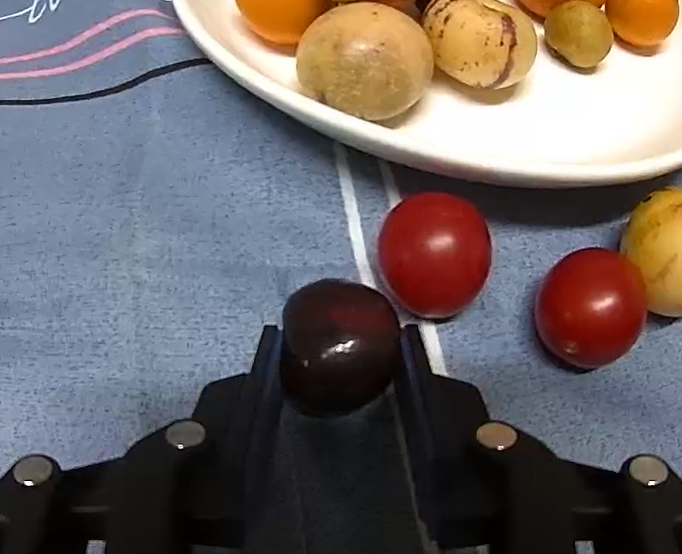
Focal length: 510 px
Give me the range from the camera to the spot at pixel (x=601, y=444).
Roughly 12.1 cm.

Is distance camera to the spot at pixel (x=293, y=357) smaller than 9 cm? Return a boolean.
False

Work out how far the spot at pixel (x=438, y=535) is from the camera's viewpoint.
Roughly 7.1 cm.

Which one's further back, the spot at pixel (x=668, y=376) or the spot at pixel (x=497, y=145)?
The spot at pixel (x=497, y=145).

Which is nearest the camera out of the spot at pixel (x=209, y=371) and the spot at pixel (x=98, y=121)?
The spot at pixel (x=209, y=371).

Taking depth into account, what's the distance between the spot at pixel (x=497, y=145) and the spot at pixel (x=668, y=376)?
Roughly 9.5 cm.

